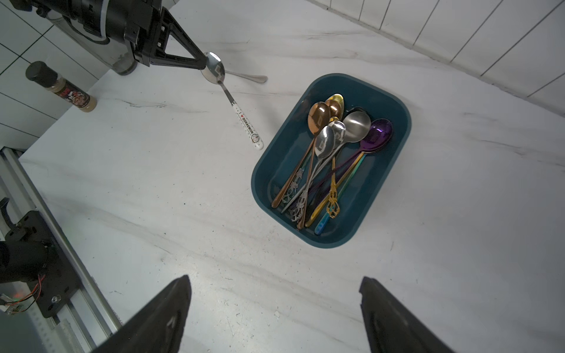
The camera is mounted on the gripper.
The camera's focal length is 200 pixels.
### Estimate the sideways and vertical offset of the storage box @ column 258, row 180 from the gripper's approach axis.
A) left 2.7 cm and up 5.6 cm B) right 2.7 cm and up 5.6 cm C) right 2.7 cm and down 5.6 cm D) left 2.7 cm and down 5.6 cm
D

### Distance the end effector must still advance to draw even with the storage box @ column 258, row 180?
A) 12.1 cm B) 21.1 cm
B

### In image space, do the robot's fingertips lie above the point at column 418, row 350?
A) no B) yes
B

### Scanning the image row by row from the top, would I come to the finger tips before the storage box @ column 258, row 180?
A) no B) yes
A

